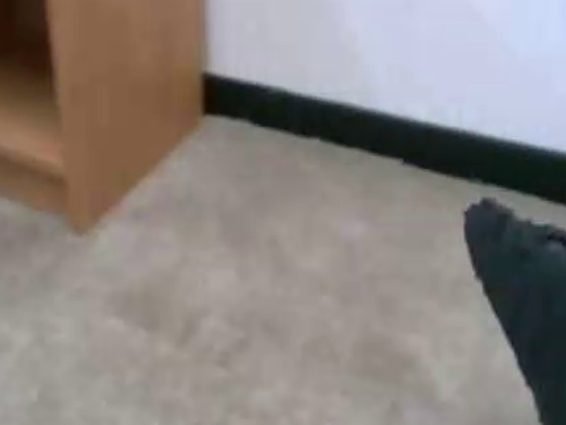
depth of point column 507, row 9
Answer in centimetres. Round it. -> Around 82 cm.
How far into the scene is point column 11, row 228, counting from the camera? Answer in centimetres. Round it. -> Around 78 cm.
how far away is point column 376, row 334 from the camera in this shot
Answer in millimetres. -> Around 675 mm.
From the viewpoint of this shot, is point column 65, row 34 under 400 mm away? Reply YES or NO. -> NO.
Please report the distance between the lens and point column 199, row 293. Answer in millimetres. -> Around 703 mm.
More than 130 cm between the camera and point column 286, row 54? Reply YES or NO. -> NO.
